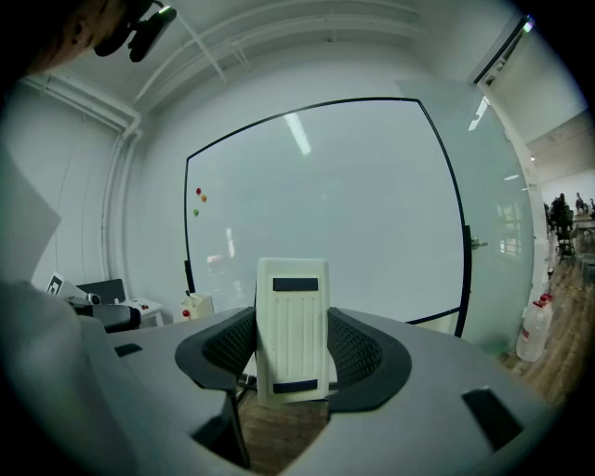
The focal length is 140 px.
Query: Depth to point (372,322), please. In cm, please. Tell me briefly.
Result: Depth: 7.3 cm.
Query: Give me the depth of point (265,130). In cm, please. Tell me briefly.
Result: 50.2 cm or so.
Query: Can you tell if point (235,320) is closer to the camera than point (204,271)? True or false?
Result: True.
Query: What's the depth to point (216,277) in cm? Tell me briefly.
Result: 55.9 cm, roughly.
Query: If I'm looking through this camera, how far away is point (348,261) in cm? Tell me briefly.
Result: I'd say 43.5 cm.
